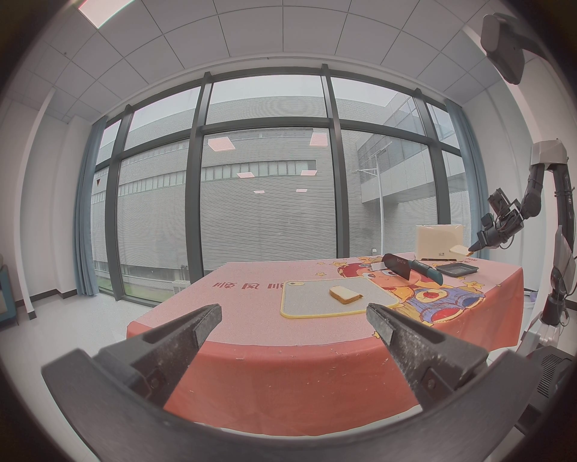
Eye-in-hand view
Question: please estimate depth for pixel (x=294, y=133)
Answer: ~1518 mm

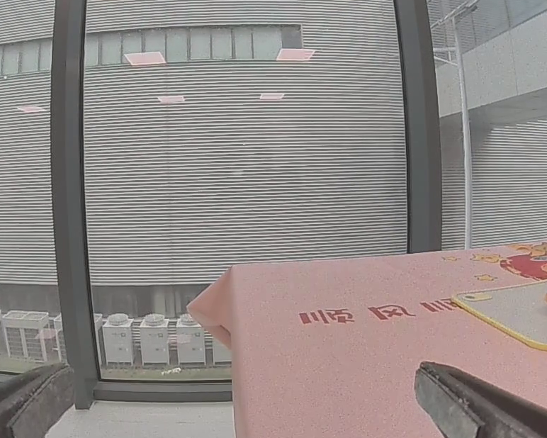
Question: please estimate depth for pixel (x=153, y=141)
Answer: ~1462 mm

